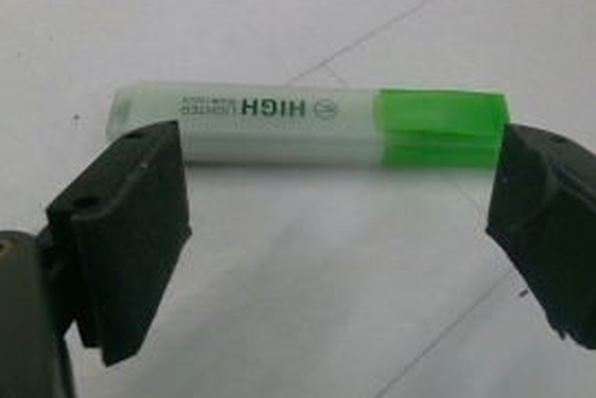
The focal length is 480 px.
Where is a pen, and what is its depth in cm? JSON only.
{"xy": [304, 128], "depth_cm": 14.0}
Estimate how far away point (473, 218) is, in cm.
14.3
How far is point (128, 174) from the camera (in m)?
0.09
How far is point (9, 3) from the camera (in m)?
0.18
